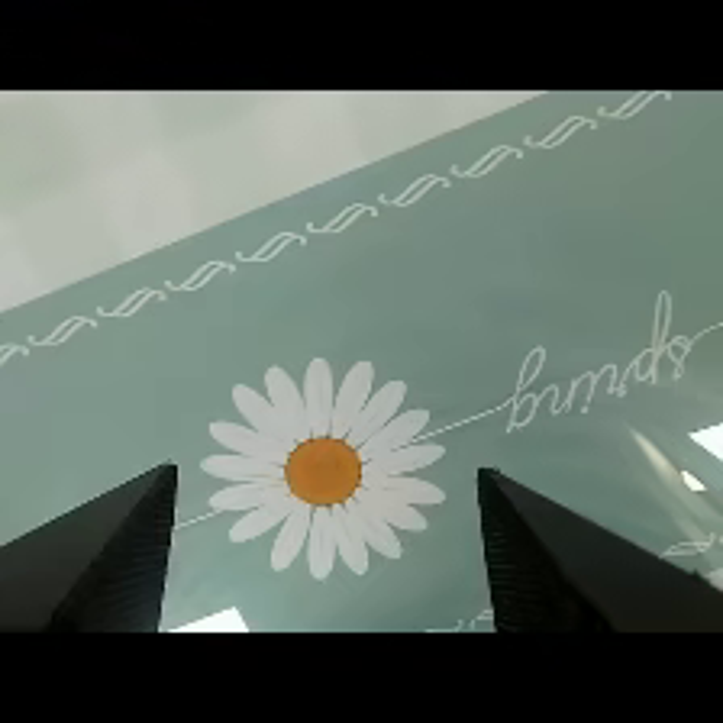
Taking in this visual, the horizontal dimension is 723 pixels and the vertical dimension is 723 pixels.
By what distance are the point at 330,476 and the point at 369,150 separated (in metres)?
0.156

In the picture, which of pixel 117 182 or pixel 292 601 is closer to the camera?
pixel 117 182

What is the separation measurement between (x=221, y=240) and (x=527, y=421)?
0.560ft

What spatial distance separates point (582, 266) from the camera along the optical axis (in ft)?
1.180

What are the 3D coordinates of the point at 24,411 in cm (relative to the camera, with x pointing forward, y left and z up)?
(36.4, 14.7, -1.7)

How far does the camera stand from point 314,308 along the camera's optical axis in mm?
357

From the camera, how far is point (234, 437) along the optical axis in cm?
37.4

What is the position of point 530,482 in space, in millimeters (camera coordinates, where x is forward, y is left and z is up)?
(390, -98, -54)

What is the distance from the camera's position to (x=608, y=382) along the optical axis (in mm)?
377

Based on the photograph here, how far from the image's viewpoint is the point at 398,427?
0.377 m

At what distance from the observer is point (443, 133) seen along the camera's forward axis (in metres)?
0.339

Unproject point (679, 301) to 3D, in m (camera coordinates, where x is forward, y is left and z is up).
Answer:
(0.367, -0.162, 0.035)

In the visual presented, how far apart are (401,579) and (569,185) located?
212 millimetres

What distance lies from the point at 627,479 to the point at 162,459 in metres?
0.232

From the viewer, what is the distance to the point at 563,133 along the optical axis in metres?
0.343

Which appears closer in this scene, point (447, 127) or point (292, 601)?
point (447, 127)

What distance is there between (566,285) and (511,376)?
0.162 feet

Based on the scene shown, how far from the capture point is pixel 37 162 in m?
0.332

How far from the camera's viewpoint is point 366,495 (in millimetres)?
387

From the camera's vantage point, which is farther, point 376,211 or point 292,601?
point 292,601

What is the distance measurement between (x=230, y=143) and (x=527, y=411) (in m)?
0.187
